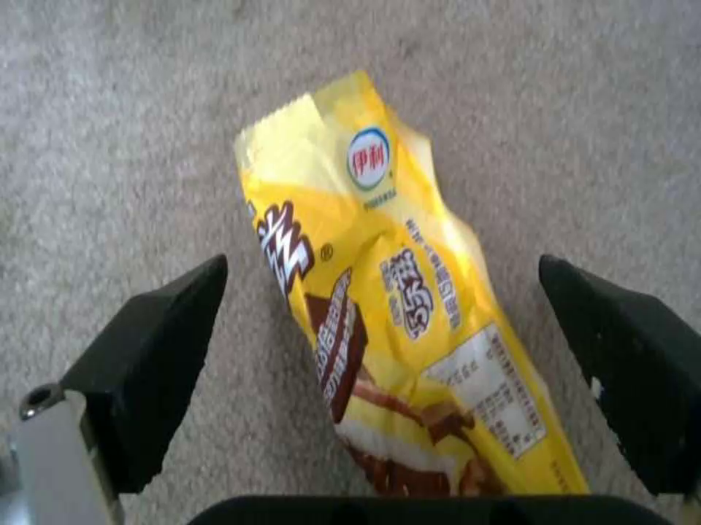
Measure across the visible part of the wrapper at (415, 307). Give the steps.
Real span: about 6.8 cm
Edge pixels: (314, 355), (488, 273)
Apparent span = sqrt((488 - 314)^2 + (355 - 273)^2) = 192 px
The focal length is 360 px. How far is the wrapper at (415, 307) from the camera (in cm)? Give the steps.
Distance from the camera = focal length * real span / apparent span = 360 * 6.8 / 192 = 12.8 cm
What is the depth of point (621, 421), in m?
0.085
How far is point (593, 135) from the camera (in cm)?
15.2
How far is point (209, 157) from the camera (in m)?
0.153
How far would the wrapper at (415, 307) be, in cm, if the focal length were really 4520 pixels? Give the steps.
Distance from the camera = focal length * real span / apparent span = 4520 * 6.8 / 192 = 160.1 cm
